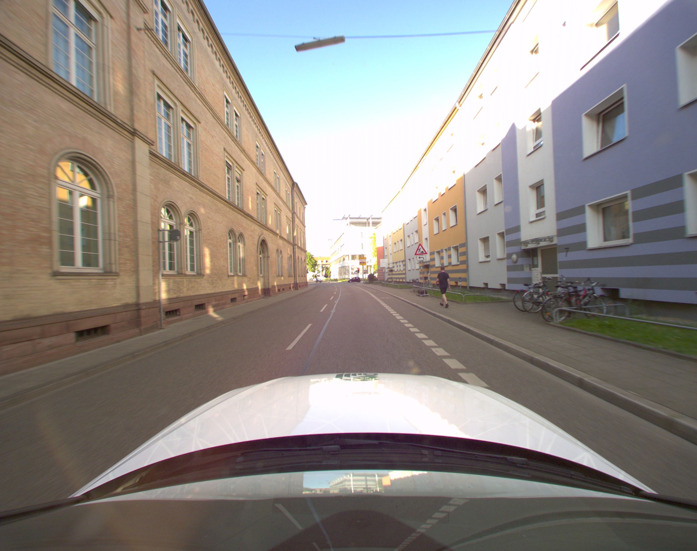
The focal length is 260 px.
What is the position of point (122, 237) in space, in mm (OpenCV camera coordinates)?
(-6418, -991, 7251)

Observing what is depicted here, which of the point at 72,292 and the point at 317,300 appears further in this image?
the point at 317,300

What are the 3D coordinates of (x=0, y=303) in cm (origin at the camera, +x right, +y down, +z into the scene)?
(-625, 51, 462)

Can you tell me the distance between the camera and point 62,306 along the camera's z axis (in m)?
5.64

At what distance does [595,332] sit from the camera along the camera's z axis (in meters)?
5.37

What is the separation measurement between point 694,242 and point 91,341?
1355 centimetres

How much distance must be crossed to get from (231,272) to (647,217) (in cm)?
1705

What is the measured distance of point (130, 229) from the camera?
7.51 metres

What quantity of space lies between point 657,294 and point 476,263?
936 cm

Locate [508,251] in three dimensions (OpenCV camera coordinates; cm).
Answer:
(726, -104, 1219)

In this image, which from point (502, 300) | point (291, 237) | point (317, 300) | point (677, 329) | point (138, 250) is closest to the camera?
point (677, 329)

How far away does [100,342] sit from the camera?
6347 millimetres

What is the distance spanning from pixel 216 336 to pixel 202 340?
46cm

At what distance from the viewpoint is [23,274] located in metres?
4.97

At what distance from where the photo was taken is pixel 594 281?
649 centimetres

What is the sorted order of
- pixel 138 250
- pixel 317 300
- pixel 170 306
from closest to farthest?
pixel 138 250 < pixel 170 306 < pixel 317 300

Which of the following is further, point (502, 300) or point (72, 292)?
point (502, 300)

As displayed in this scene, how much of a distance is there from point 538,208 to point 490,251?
3.45m

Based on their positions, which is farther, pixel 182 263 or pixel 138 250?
pixel 182 263

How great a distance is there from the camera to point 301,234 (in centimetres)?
3991

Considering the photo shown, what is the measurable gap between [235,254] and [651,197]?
17.2 m

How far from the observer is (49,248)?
5409 millimetres

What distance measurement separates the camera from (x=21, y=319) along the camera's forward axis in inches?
192
